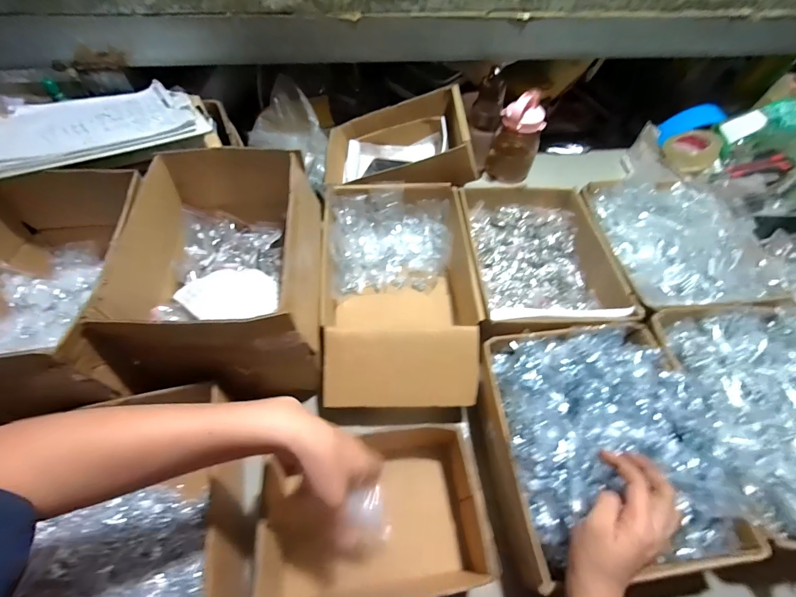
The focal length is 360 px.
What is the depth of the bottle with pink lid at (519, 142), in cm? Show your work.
Edge pixels: (533, 89), (503, 183)
Real size ≈ 23.3 cm
Apparent size = sqrt((533 - 503)^2 + (183 - 89)^2) = 99 px
Distance = focal length * real size / apparent size = 360 * 23.3 / 99 = 84.7 cm
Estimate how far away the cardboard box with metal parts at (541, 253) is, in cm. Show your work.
Edge pixels: (482, 305), (641, 305)
Real size ≈ 30.0 cm
Apparent size = 641 - 482 = 159 px
Distance = focal length * real size / apparent size = 360 * 30.0 / 159 = 67.9 cm
